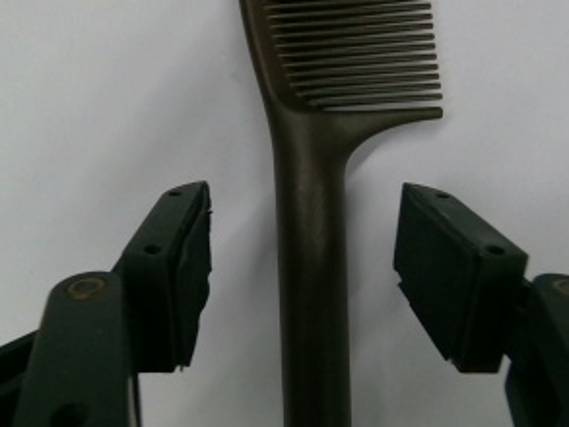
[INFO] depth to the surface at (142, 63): 129 mm
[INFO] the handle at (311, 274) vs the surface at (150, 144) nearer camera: The handle at (311, 274)
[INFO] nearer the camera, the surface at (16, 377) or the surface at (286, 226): The surface at (16, 377)
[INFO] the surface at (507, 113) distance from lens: 116 mm
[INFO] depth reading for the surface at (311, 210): 97 mm
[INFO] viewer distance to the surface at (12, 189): 138 mm
